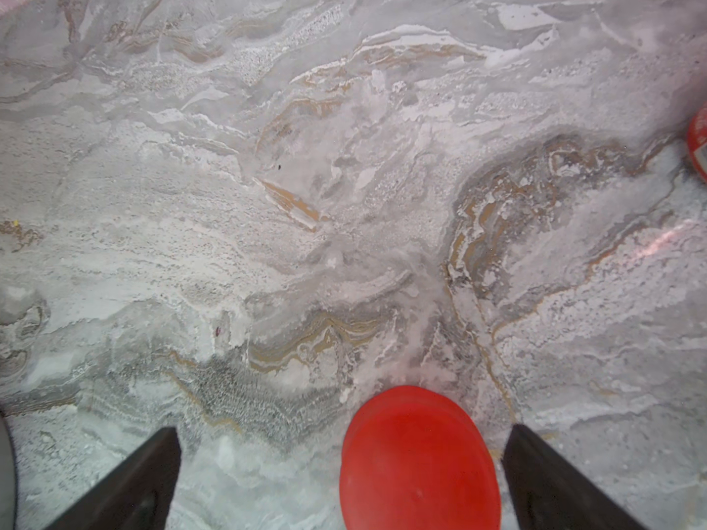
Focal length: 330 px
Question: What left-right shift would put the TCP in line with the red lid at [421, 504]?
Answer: Estimate: 0.033 meters to the right.

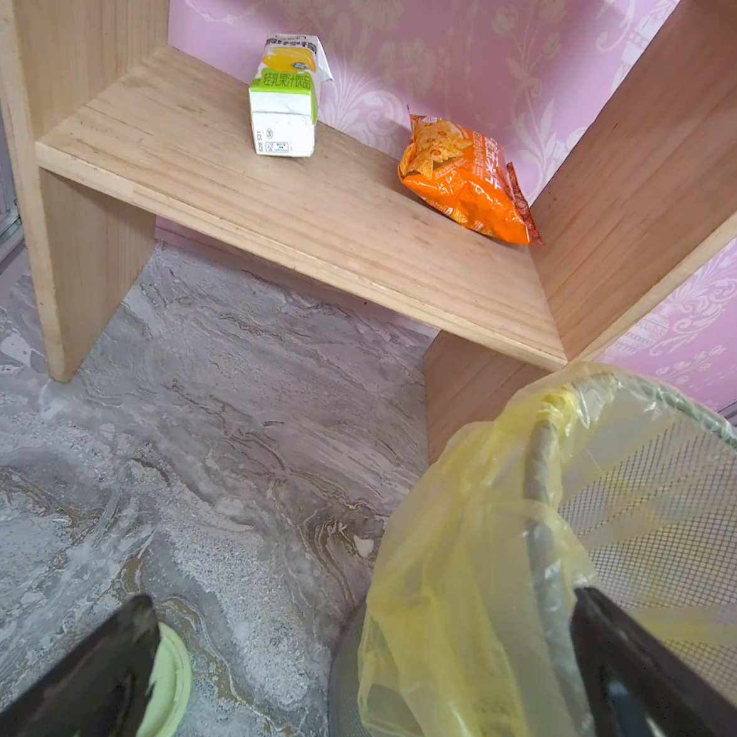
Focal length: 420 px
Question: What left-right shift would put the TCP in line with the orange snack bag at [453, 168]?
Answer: Estimate: 0.073 meters to the right.

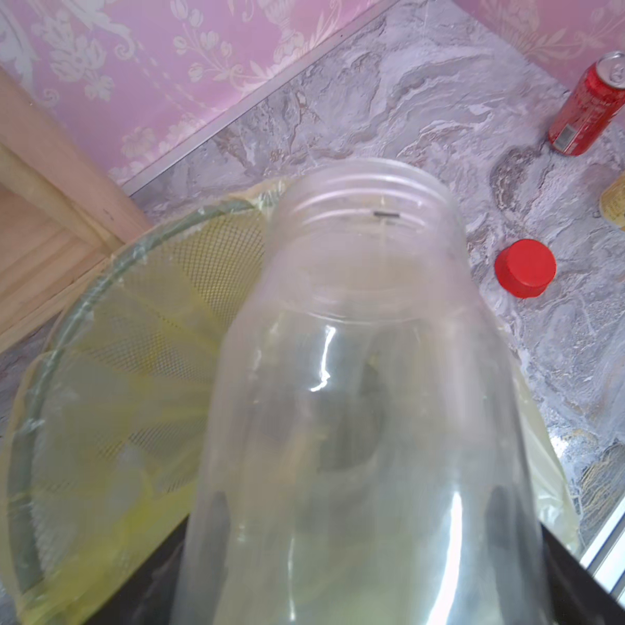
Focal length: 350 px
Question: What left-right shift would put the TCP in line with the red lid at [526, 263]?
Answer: Estimate: 0.217 meters to the right.

